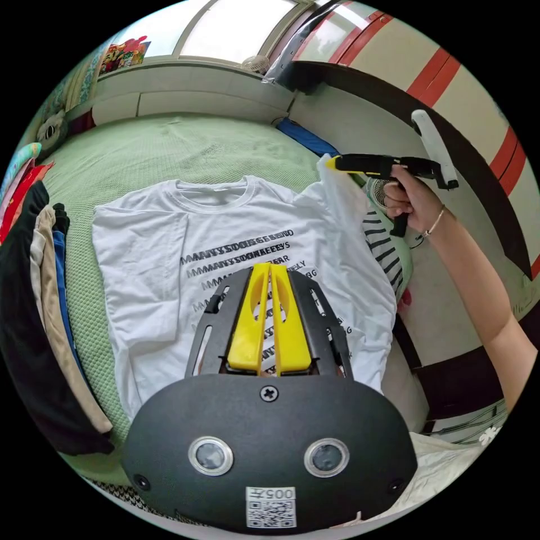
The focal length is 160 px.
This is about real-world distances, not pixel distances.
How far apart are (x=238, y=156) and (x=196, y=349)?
592 mm

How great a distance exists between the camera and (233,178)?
36.7 cm

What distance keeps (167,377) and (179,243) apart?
198 millimetres

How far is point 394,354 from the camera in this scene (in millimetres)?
990

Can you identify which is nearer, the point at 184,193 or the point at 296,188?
the point at 184,193

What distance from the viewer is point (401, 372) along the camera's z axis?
92.0cm

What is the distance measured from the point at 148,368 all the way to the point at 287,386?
20.3cm

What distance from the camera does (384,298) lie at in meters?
0.310

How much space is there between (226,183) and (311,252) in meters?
0.257

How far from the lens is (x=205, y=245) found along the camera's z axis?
9.74 inches

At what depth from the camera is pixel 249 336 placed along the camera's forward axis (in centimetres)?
7.3

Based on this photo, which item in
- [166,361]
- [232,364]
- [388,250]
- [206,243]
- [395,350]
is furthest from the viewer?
[395,350]

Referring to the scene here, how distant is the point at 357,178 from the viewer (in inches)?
36.61

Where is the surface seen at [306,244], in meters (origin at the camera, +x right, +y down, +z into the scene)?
(0.072, -0.064, 0.334)

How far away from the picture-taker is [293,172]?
1.733 ft

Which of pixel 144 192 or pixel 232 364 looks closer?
pixel 232 364

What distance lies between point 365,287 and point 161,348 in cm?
40.4

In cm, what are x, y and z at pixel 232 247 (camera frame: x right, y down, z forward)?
(-7.1, -4.5, 26.6)

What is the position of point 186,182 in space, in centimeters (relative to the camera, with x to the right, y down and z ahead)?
(-19.7, -20.7, 29.2)

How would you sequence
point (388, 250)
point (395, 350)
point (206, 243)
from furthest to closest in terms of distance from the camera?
point (395, 350) → point (388, 250) → point (206, 243)

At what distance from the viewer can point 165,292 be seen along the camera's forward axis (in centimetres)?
18.8

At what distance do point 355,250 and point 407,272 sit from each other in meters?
0.476

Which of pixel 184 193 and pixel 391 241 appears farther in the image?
pixel 391 241
